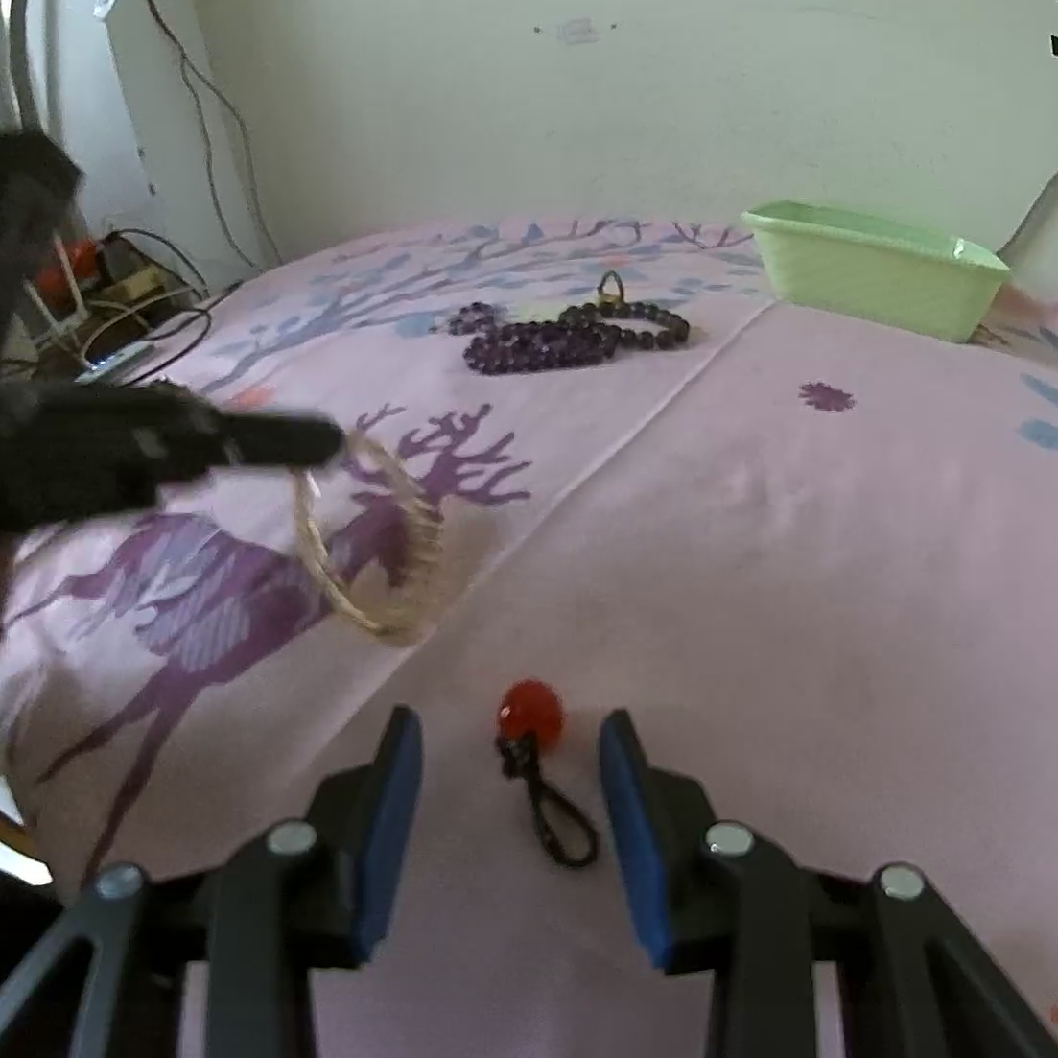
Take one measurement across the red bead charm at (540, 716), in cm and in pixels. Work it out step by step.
Real size ~ 1.5 cm
Opposite edges: (501, 701), (563, 725)
Apparent size = sqrt((563 - 501)**2 + (725 - 701)**2) = 66 px
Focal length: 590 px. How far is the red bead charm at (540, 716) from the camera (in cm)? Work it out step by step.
Distance = focal length * real size / apparent size = 590 * 1.5 / 66 = 13.4 cm
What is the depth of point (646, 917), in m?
0.074
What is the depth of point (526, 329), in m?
0.277
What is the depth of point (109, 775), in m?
0.145
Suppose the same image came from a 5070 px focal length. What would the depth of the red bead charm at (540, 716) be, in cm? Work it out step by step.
Distance = focal length * real size / apparent size = 5070 * 1.5 / 66 = 115.2 cm
